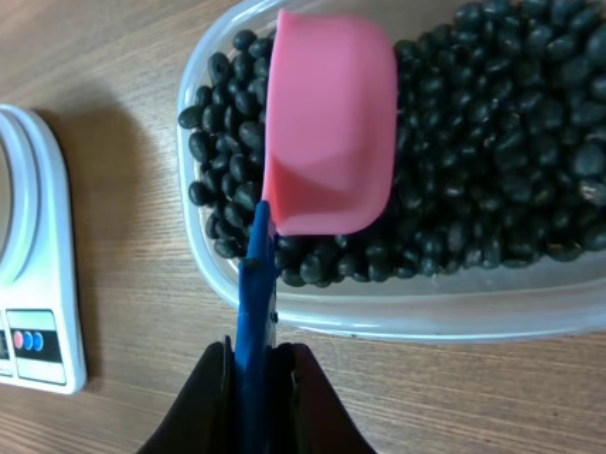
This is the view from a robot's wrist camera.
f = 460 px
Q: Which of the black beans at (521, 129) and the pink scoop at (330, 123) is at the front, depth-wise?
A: pink scoop
